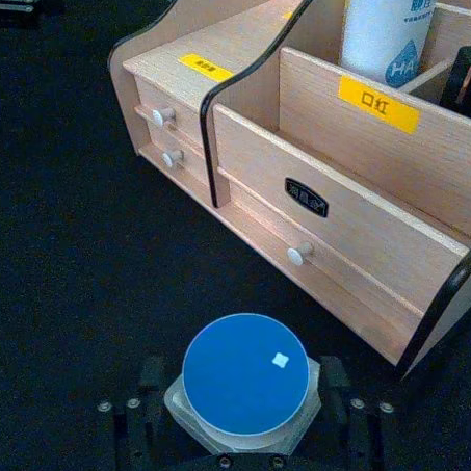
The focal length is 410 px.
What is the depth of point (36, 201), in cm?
33.7
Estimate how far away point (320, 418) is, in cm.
21.0
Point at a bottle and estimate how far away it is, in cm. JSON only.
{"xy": [388, 22], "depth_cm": 20.8}
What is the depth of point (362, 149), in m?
0.245
